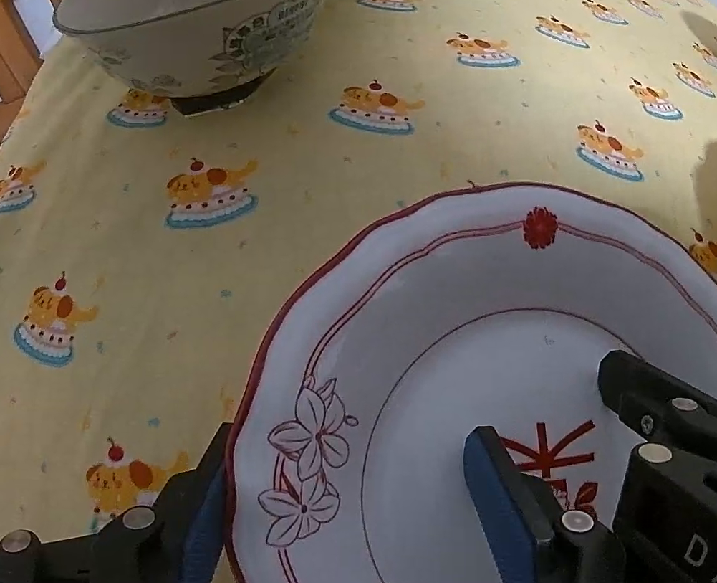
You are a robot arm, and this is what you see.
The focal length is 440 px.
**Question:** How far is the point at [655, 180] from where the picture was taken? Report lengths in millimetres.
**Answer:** 178mm

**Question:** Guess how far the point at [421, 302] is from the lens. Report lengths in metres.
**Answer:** 0.124m

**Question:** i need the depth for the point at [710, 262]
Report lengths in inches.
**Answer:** 6.3in

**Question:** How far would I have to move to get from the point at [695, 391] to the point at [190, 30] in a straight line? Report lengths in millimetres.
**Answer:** 182mm

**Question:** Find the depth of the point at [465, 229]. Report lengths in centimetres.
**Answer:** 12.4cm

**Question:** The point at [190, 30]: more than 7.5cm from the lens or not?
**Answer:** yes

